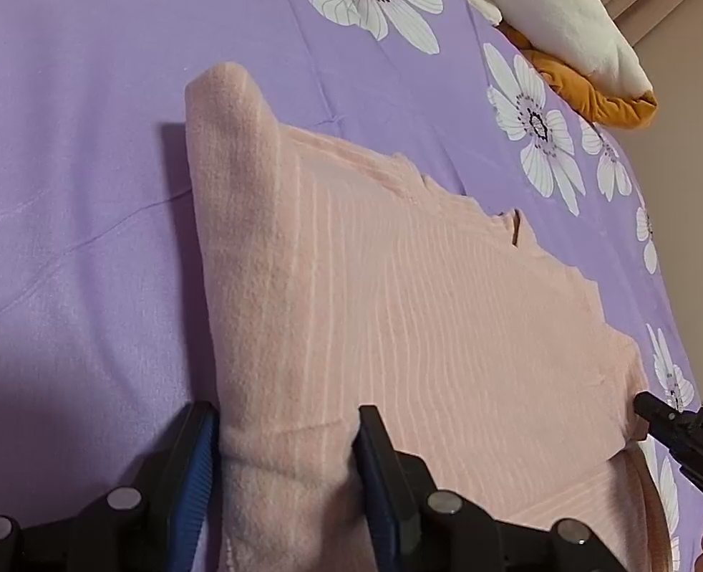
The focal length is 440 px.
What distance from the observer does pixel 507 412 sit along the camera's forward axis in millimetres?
180

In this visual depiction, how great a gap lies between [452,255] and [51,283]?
6.95 inches

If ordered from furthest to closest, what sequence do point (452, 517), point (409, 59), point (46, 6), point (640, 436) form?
point (409, 59), point (640, 436), point (46, 6), point (452, 517)

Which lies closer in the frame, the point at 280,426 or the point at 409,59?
the point at 280,426

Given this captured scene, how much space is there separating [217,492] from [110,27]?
19.9 cm

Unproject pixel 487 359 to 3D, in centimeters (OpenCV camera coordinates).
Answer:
(6.2, 3.2, 19.0)

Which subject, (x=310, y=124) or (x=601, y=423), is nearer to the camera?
(x=310, y=124)

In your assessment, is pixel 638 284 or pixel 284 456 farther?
pixel 638 284

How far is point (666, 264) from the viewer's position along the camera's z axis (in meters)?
1.158

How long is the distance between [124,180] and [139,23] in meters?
0.112

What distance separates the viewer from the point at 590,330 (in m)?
0.311

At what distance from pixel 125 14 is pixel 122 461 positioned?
20.4cm

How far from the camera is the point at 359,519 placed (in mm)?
92

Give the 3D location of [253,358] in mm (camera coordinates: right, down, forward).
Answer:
(-23, 17, 99)

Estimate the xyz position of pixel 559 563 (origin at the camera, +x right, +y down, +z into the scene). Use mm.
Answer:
(39, 47, 60)

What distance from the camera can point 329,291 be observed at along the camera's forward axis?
109 mm

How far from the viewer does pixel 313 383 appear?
0.098m

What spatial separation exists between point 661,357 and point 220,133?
690 mm

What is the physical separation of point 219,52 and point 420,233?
13.7 cm

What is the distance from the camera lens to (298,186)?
0.113 m

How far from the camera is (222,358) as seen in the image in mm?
102

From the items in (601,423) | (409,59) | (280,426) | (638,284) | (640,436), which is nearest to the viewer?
(280,426)

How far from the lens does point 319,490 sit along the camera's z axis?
0.296ft
